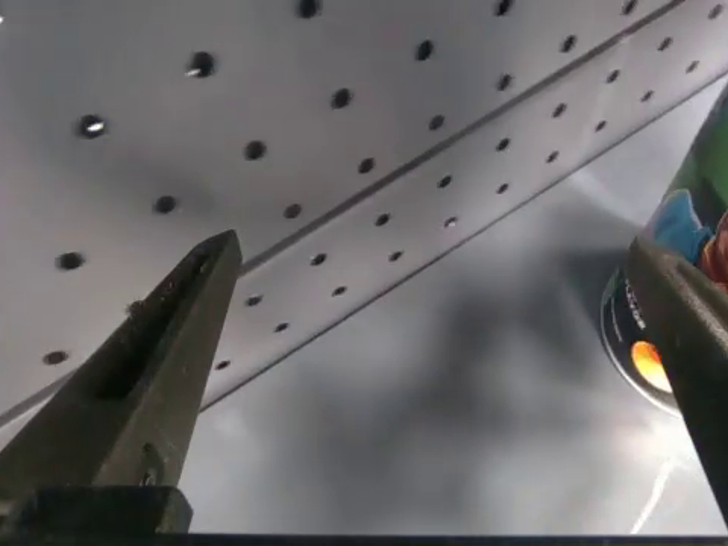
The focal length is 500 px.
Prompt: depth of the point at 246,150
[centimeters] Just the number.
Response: 12.8

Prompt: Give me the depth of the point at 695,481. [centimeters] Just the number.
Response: 14.4

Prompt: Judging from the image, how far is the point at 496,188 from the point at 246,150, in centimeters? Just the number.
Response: 10.1

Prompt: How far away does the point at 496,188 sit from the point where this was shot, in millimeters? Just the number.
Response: 189

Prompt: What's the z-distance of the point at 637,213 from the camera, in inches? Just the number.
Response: 7.4

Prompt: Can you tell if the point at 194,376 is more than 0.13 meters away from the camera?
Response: no

